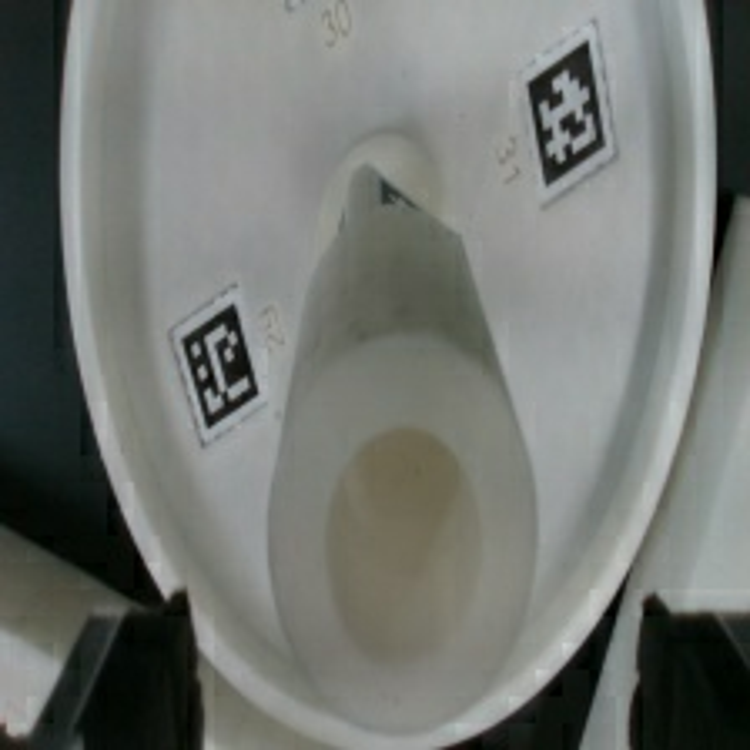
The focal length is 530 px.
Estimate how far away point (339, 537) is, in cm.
8.4
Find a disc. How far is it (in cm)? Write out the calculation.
Position in the image: (202, 135)
Edge pixels: (82, 375), (694, 375)
Size in pixels = 694 − 82 = 612 px
True size ≈ 19.7 cm
Distance from the camera = focal length × true size ÷ size in pixels = 530 × 19.7 ÷ 612 = 17.1 cm
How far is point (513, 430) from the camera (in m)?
0.080
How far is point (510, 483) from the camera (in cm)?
8.1
